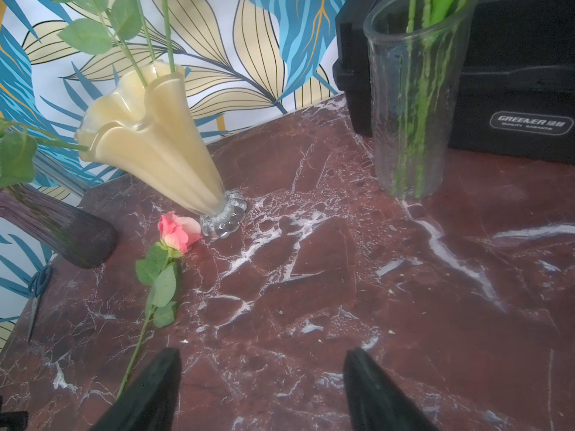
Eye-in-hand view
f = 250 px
Q: how far are the fingertips from the green stem located at <134, 355>?
36.7 centimeters, roughly.

Would you need to slide right to line up with the pink rose located at <181, 231>? (Y/N)
N

How far should the end effector advance along its axis to be level with the black toolbox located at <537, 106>?
20.0 centimeters in the pointing direction.

find the forward offset of the pink rose located at <181, 231> from the fingertips along the approach axis
29.3 centimeters or so.

To grab the black toolbox, do I steer left or right?
right

up/down in my cam frame to face the black toolbox
Shift up.

